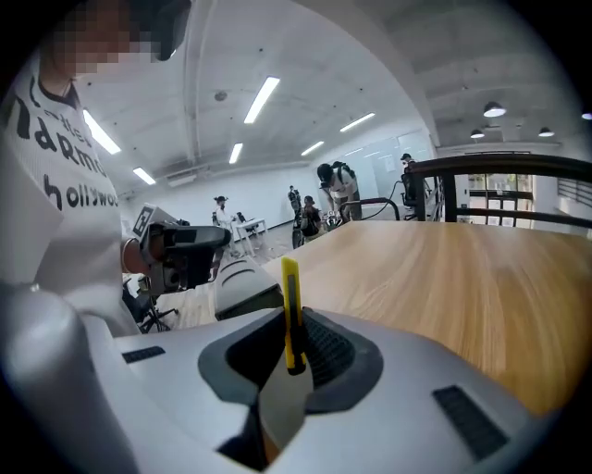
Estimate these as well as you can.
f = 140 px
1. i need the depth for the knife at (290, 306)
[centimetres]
10.2 cm.
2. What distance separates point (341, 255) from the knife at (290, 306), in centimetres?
37.2 cm.
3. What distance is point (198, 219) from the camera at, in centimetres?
445.3 cm.
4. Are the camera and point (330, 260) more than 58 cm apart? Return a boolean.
False
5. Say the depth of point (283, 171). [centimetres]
567.5 cm.
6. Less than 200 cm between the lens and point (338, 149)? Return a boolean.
False
